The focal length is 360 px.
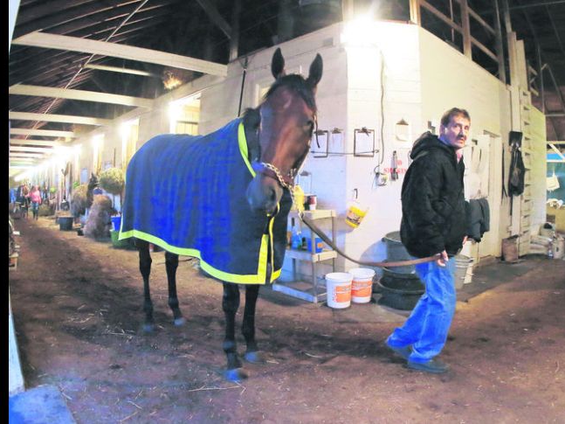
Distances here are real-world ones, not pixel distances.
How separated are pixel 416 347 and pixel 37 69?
9.04 feet

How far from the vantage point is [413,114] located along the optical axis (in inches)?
97.1

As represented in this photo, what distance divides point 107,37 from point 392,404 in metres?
2.44

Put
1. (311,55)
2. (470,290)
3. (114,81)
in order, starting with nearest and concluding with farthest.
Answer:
(311,55) → (114,81) → (470,290)

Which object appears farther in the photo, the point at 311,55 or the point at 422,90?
the point at 422,90

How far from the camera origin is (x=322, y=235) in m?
1.92

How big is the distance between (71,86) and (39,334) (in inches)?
60.4

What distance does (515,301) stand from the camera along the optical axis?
9.45 feet

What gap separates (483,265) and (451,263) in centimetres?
101

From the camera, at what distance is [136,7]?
194 centimetres

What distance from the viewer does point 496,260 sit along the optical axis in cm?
277

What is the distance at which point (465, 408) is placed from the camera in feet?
5.62

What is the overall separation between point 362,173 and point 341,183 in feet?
0.57

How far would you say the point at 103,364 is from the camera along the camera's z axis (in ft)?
6.75

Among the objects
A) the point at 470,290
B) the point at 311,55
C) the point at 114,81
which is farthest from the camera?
the point at 470,290

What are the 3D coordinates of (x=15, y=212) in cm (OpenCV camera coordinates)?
(-162, 1, 221)

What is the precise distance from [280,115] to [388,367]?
5.16 feet

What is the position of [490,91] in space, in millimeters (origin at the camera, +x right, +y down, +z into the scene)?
(1448, -839, 2465)

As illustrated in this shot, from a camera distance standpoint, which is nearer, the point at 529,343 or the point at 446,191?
the point at 446,191

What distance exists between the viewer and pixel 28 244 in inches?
93.4

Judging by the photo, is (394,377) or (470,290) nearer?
(394,377)

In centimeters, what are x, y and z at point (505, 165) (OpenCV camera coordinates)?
(150, -31, 238)

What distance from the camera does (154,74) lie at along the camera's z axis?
2.15 metres
